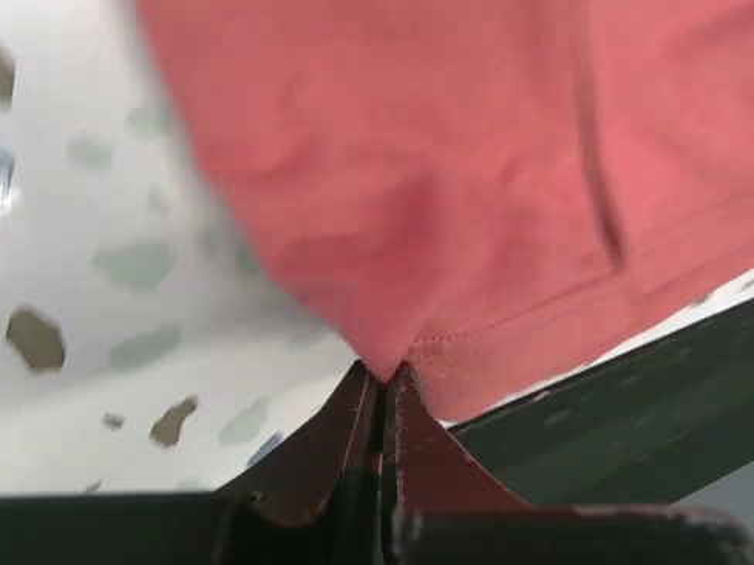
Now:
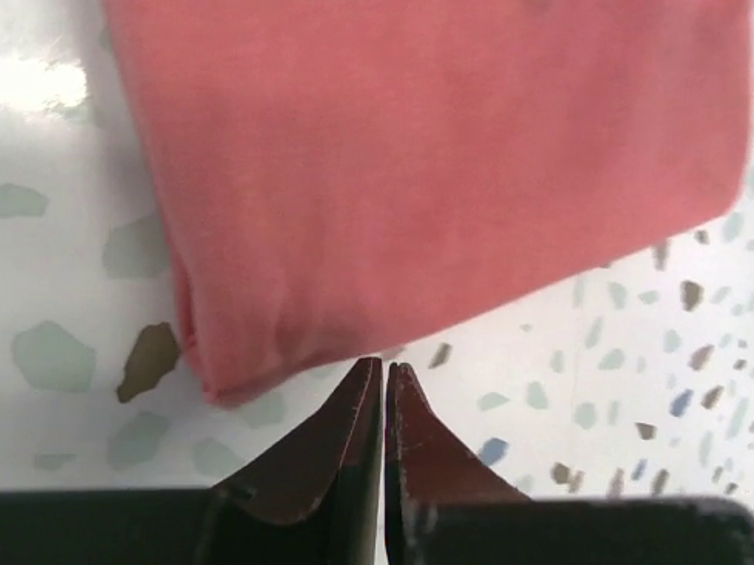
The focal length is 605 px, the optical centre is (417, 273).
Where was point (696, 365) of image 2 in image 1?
out of view
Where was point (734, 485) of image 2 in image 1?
out of view
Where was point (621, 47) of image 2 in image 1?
out of view
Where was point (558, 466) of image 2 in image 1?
out of view
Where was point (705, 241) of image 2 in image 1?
out of view
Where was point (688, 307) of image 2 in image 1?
out of view
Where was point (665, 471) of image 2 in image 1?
out of view
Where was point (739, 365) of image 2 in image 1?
out of view
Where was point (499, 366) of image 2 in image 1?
out of view
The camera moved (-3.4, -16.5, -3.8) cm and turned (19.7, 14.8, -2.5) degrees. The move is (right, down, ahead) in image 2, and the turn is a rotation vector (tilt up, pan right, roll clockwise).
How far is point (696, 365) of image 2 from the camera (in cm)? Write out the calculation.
Same point in image 1: out of view, so can't triangulate
Depth by eye ≈ 30.7 cm
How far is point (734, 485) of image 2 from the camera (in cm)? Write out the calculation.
Same point in image 1: out of view, so can't triangulate
Depth by eye ≈ 36.0 cm
